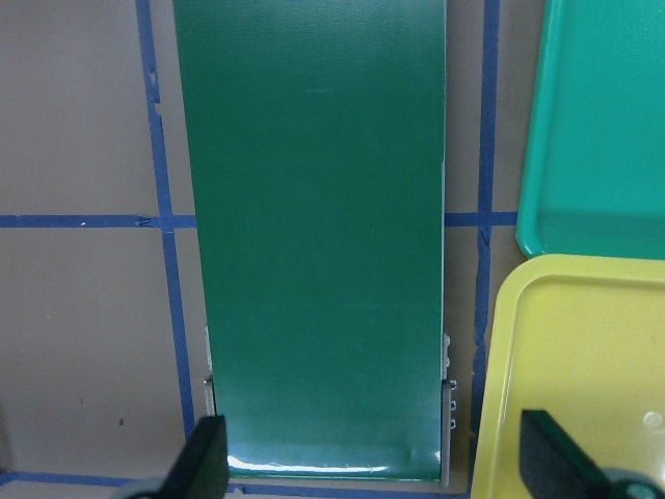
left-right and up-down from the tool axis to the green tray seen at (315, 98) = Left: 2.3 centimetres, up: 13.0 centimetres.
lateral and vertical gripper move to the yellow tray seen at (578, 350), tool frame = Right: 17.0 centimetres, down: 4.0 centimetres.
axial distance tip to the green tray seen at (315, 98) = 12.7 centimetres.
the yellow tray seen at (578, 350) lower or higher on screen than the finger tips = Higher.
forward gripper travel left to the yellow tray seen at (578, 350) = 19.8 centimetres.
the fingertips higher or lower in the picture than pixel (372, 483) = Higher.
